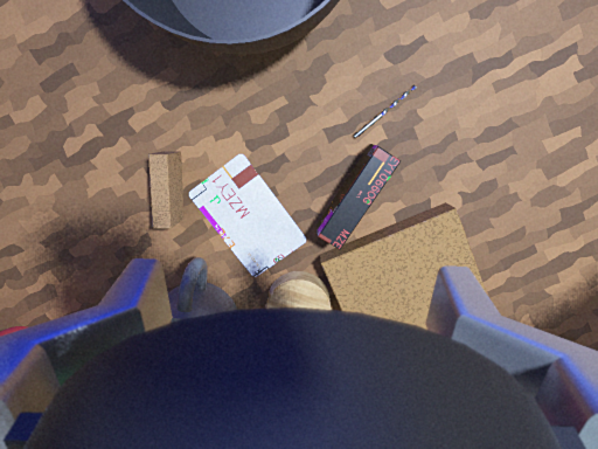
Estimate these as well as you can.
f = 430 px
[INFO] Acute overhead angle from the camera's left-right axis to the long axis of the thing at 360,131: 40 degrees
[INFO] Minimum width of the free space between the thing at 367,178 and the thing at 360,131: 10 mm
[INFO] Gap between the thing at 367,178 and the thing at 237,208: 13 mm
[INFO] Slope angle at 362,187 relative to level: 0 degrees
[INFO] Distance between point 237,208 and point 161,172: 66 mm
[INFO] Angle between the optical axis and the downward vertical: 13 degrees
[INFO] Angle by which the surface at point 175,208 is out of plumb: 0 degrees
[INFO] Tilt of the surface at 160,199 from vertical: 90 degrees
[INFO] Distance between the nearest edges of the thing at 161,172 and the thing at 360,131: 131 mm
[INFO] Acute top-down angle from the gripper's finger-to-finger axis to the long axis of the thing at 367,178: 59 degrees
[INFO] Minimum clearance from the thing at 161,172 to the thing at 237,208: 5 mm
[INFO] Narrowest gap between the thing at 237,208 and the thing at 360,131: 76 mm
